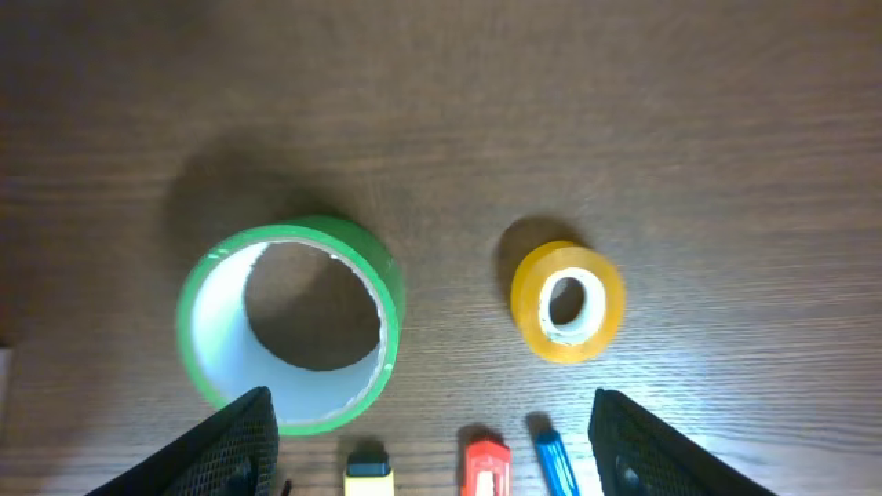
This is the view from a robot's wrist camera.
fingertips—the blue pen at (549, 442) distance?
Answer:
Roughly 16.2 centimeters.
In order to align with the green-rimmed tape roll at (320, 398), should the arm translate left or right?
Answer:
Left.
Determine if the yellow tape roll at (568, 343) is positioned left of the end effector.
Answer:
No.
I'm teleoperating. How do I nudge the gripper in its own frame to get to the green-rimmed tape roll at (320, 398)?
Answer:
5.4 centimeters left / 7.7 centimeters down / 8.5 centimeters forward.
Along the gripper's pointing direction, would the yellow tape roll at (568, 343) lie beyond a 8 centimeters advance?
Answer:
Yes.
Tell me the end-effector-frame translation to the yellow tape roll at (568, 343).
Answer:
6.3 centimeters right / 6.2 centimeters down / 10.6 centimeters forward.
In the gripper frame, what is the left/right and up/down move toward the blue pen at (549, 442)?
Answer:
5.7 centimeters right / 11.7 centimeters down.
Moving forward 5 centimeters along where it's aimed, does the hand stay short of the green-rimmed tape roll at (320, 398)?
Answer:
Yes.
